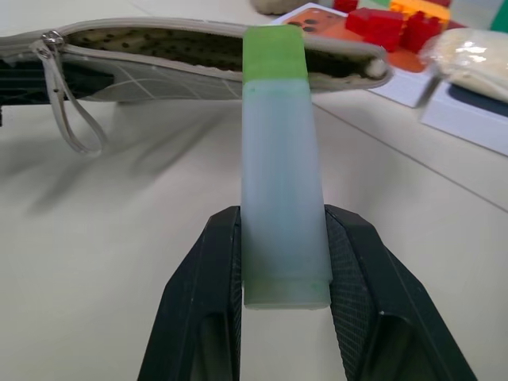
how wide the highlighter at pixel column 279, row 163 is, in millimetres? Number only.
23
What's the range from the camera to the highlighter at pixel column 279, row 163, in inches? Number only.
3.7
